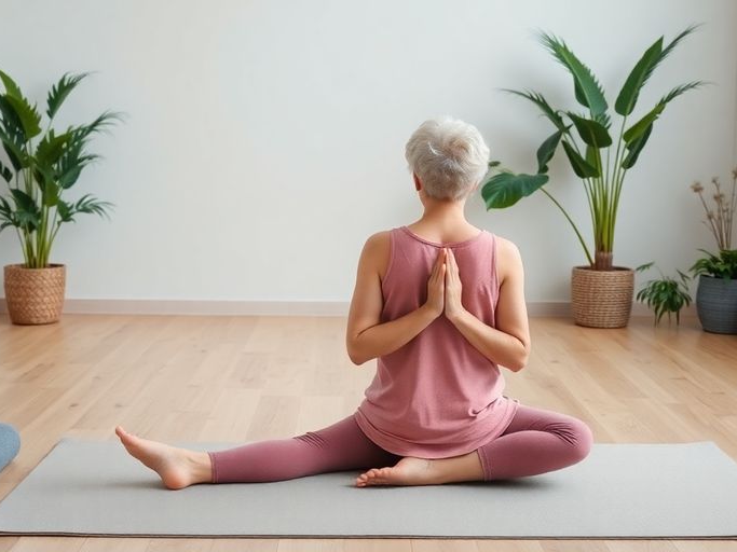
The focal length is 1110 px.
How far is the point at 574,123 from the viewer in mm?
4798

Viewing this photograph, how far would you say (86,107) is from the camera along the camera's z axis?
200 inches

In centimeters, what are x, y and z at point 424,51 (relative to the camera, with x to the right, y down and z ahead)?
(25, -102, 505)

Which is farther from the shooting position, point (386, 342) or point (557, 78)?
point (557, 78)

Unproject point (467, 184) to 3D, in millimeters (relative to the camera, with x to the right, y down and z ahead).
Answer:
(220, -202, 2482)

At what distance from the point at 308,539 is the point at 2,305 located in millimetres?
3329

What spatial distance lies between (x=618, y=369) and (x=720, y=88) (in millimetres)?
1723

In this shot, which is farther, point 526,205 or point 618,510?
point 526,205

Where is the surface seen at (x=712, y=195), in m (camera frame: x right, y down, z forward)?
(1.56, -0.36, 5.11)

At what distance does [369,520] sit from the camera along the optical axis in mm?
2340

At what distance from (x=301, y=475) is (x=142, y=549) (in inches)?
19.9

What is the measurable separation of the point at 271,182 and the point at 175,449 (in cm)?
271

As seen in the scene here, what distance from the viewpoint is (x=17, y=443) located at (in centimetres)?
277

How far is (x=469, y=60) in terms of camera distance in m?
5.06

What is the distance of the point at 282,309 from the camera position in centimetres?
516

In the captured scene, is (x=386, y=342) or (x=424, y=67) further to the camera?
(x=424, y=67)

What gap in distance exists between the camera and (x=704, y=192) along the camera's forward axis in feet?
16.8

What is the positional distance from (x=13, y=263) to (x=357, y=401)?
7.68 ft

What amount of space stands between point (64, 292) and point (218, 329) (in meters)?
0.75

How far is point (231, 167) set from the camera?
5107mm

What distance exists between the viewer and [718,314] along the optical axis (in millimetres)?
4705
